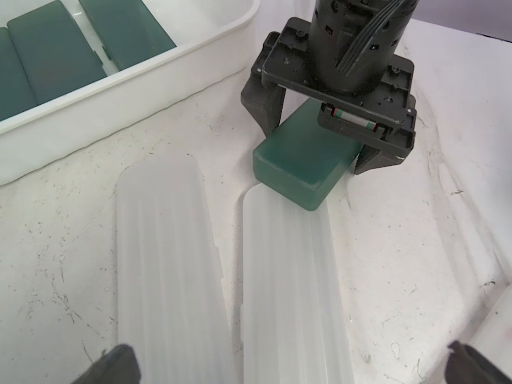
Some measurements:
If this photo were flipped left to right, which half would the part of the white storage box at (62,104) appear in, right or left?
Answer: Right
Of right or left, which half of the picture contains the part of the white storage box at (62,104)?
Answer: Left
